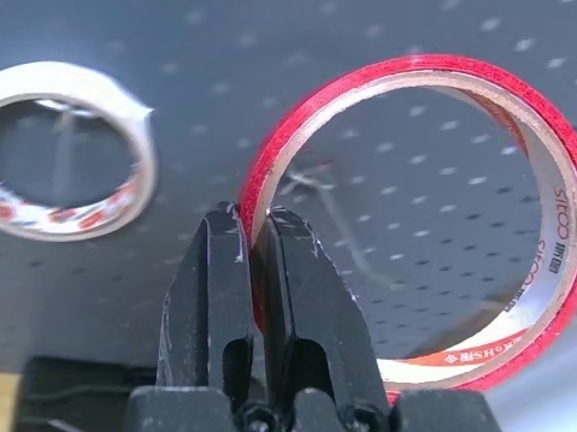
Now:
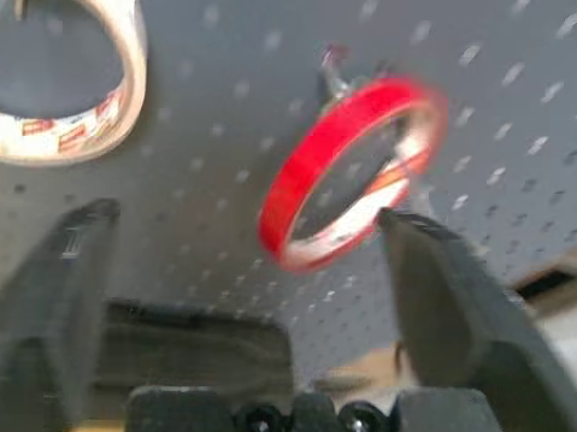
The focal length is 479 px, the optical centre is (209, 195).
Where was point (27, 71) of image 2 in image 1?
[61, 172]
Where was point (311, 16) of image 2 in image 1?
[273, 127]
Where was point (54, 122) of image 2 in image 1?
[77, 209]
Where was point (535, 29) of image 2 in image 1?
[428, 131]
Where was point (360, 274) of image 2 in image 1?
hidden
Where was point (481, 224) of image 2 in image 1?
[413, 275]
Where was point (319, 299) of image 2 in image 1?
hidden
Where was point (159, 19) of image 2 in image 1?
[163, 133]
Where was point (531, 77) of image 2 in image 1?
[432, 163]
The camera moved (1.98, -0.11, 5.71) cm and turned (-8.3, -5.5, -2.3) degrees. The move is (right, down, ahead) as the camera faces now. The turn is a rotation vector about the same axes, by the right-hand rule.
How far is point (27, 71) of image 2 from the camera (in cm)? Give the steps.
Match in image 1: (61, 172)
Lens distortion: small
Corrected for the turn = (61, 172) rotated by (8.3, 5.5, 2.3) degrees = (110, 98)
Disparity in x = 110 − 27 = 83 px
Pixels from centre = 110 − 209 = -99 px
Depth = (focal length × move right − pixels from centre × move ahead) ÷ disparity = (479 × 1.98 − (-99) × 5.71) ÷ 83 = (948.42 − (-565.29)) ÷ 83 = 1513.71 ÷ 83 = 18.2 cm
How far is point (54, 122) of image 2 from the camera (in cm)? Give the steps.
Match in image 1: (77, 209)
Lens distortion: small
Corrected for the turn = (77, 209) rotated by (8.3, 5.5, 2.3) degrees = (126, 135)
Disparity in x = 126 − 54 = 72 px
Pixels from centre = 126 − 209 = -83 px
Depth = (focal length × move right − pixels from centre × move ahead) ÷ disparity = (479 × 1.98 − (-83) × 5.71) ÷ 72 = (948.42 − (-473.93)) ÷ 72 = 1422.35 ÷ 72 = 19.8 cm
